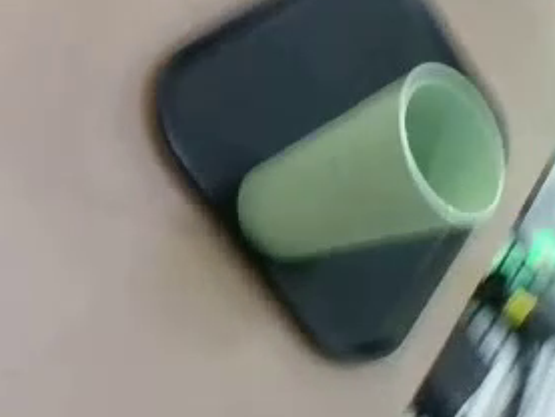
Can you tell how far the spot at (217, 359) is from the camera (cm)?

Approximately 44.2 cm.

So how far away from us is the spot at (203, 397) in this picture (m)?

Approximately 0.427 m.

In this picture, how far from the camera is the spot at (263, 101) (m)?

Approximately 0.511 m.

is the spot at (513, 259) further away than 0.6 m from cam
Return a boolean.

True

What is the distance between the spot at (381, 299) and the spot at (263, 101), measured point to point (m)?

Approximately 0.171 m.

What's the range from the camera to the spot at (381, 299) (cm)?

Approximately 53.9 cm.

